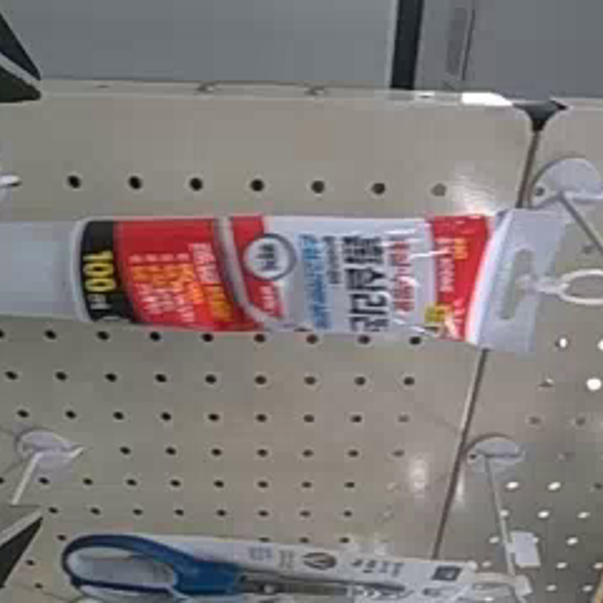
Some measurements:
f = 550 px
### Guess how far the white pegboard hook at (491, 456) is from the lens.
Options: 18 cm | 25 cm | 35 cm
35 cm

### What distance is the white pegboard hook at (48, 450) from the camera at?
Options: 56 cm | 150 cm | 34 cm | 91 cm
34 cm

